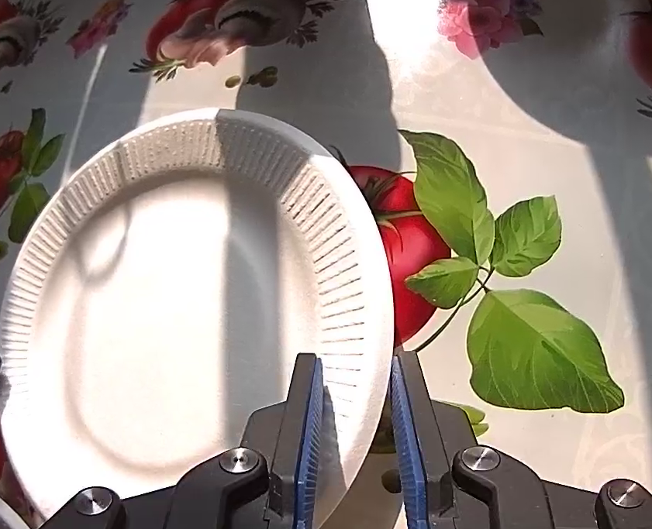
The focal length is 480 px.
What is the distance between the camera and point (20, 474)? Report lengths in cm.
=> 14.5cm
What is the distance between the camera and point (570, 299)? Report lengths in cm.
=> 12.8cm
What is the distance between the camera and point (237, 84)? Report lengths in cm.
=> 19.9cm
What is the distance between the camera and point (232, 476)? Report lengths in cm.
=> 7.6cm
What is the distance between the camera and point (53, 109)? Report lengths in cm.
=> 24.9cm
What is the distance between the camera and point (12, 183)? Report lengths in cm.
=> 23.9cm
